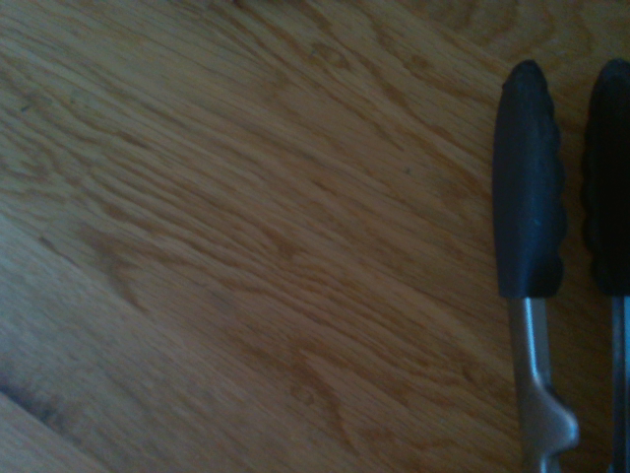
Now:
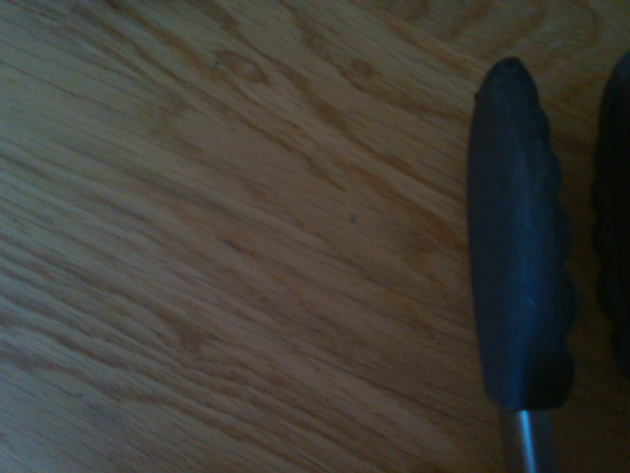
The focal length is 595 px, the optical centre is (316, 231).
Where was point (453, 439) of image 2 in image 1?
[472, 329]
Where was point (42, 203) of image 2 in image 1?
[182, 146]
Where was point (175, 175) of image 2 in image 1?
[279, 132]
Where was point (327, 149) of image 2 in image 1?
[391, 119]
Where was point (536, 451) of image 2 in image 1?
[534, 324]
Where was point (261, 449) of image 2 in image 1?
[334, 330]
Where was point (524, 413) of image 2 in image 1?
[527, 299]
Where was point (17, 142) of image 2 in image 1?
[164, 101]
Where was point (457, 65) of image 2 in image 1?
[489, 64]
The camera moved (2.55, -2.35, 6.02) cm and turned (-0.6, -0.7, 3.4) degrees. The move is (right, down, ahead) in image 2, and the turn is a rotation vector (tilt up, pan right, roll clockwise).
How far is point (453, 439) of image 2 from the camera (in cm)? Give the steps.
Match in image 1: (472, 329)
Lens distortion: small
With the camera's turn undone = (472, 329) rotated by (0.6, 0.7, -3.4) degrees = (485, 313)
Parallax in y = 313 - 439 = -126 px
Pixels from centre = 313 - 231 = 82 px
Depth = (focal length × move down - pixels from centre × move ahead) / parallax = (595 × (-2.35) - 82 × 6.02) / (-126) = (-1398.25 - 493.64) / (-126) = -1891.89 / (-126) = 15.0 cm
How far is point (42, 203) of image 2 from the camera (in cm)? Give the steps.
Match in image 1: (182, 146)
Lens distortion: small
With the camera's turn undone = (182, 146) rotated by (0.6, 0.7, -3.4) degrees = (184, 148)
Parallax in x = 184 - 42 = 142 px
Pixels from centre = 184 - 316 = -132 px
Depth = (focal length × move right - pixels from centre × move ahead) / parallax = (595 × 2.55 - (-132) × 6.02) / 142 = (1517.25 - (-794.64)) / 142 = 2311.89 / 142 = 16.3 cm
